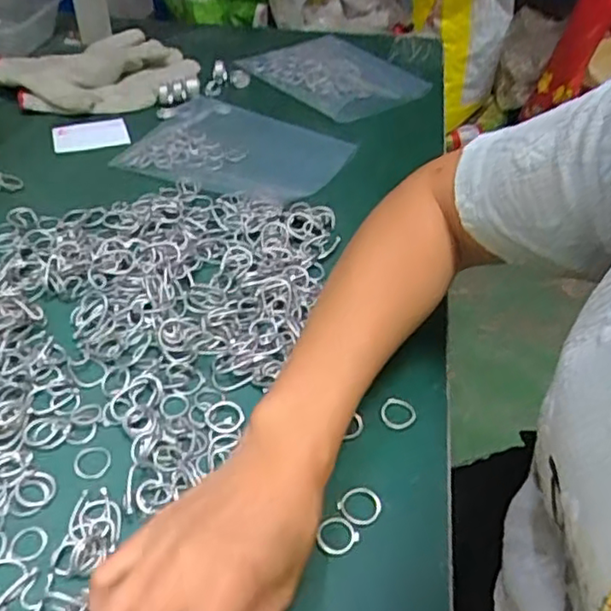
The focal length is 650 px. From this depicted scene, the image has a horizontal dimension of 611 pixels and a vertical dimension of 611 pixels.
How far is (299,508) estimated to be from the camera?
0.303 meters

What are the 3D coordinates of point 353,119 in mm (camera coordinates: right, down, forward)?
(51, -194, 677)

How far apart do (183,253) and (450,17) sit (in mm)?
1277

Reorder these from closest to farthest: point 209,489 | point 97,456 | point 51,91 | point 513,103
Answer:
1. point 209,489
2. point 97,456
3. point 51,91
4. point 513,103

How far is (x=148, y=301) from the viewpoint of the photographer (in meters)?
0.473

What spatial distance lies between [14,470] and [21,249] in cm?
21.3

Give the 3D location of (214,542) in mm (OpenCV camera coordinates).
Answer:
(-39, 101, 276)

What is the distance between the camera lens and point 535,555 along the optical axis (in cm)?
37.3

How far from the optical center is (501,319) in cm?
150.4

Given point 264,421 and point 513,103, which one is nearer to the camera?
point 264,421

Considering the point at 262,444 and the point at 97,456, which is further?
the point at 97,456

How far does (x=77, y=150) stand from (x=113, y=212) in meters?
0.135

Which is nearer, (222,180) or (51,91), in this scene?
(222,180)

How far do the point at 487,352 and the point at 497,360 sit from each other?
0.108 ft

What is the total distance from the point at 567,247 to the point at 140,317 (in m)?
0.290

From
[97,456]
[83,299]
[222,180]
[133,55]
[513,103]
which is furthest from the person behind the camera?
[513,103]

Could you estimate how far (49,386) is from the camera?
428mm

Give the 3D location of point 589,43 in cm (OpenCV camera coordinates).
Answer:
(65.4, -60.5, 148.9)

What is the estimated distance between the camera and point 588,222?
32.9 centimetres

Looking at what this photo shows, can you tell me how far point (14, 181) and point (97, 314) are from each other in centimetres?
22.0

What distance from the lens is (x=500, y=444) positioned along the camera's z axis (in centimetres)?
137.6

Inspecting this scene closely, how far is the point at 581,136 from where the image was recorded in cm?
32.0

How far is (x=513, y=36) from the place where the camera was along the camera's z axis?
169.1 centimetres
